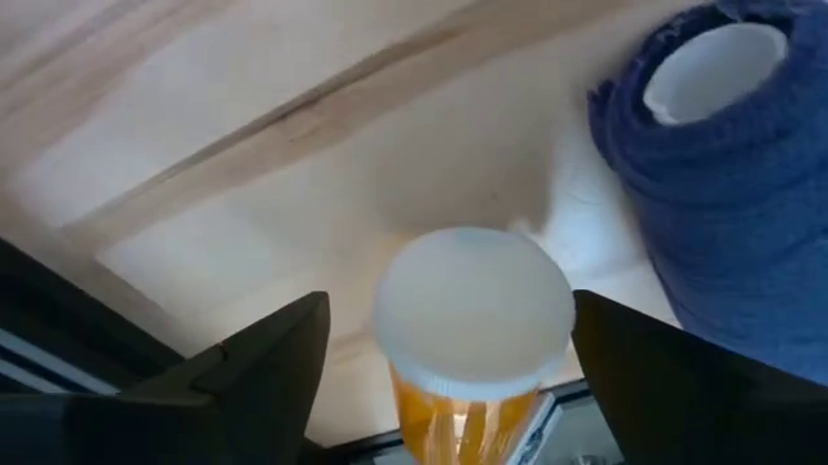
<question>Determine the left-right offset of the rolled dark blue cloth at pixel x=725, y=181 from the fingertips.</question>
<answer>It comes to 4.9 centimetres to the right.</answer>
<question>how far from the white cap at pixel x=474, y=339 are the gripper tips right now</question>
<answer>roughly 1.8 centimetres</answer>
